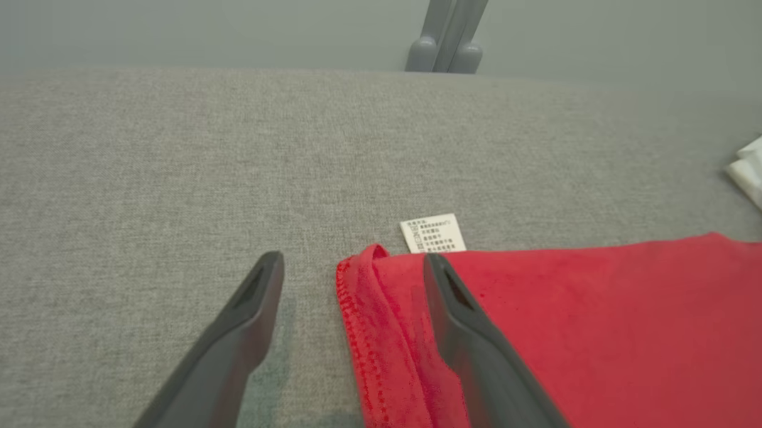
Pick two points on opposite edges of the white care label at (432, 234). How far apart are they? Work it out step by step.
Real size ≈ 2.6 cm
Edges: (404, 239), (460, 231)
Size in the image = √((460 - 404)² + (239 - 231)²) = 57 px
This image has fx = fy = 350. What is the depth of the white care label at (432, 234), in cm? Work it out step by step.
Distance from the camera = focal length × real size / size in the image = 350 × 2.6 / 57 = 16.0 cm
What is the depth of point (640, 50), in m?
0.517
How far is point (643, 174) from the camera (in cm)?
19.2
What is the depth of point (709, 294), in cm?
14.4
